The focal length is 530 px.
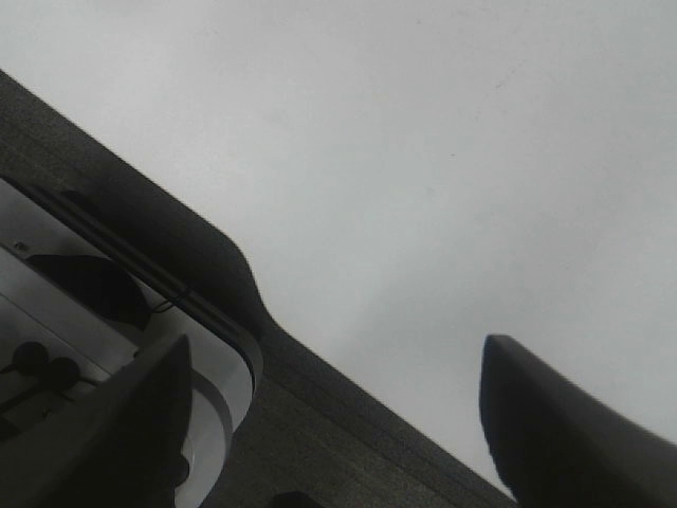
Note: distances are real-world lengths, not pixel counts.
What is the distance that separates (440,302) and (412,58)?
0.14 meters

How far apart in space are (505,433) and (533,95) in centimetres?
24.2

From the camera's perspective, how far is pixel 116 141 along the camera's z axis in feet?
0.97

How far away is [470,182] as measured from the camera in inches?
11.88

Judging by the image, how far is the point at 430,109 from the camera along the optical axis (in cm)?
30.2

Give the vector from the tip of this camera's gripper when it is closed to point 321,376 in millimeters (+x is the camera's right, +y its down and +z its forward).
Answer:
(-38, 276, 1015)

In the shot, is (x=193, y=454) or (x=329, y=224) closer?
(x=329, y=224)

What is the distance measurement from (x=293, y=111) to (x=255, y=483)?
1062 millimetres

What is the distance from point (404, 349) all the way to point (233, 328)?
1.907 ft

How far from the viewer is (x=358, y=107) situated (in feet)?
0.99

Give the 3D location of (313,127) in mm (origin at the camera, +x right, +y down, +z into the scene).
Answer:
(-14, -60, 300)

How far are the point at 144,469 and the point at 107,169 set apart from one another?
1101 mm

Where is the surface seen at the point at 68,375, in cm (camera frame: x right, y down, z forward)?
(-25.5, 13.4, 50.3)

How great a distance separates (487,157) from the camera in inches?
11.90

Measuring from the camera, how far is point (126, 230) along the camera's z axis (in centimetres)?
108.2

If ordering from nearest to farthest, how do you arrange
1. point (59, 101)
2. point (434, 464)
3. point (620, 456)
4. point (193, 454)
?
point (620, 456), point (59, 101), point (193, 454), point (434, 464)

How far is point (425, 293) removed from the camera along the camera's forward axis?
0.30 meters

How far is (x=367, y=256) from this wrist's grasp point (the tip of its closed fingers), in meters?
0.18

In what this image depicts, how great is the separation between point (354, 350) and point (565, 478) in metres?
0.22

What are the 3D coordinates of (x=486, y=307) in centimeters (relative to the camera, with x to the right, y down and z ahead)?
(8.4, 4.2, 30.0)

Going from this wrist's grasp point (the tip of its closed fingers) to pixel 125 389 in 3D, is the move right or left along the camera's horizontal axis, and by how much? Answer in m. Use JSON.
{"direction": "left", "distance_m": 0.036}

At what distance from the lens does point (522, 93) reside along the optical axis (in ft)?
0.99

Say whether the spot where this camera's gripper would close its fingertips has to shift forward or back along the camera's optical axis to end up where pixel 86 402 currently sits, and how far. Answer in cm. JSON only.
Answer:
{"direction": "back", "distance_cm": 3.5}

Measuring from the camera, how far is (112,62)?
0.30 metres

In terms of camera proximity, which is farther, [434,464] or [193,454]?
[434,464]

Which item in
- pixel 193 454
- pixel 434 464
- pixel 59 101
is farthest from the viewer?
pixel 434 464
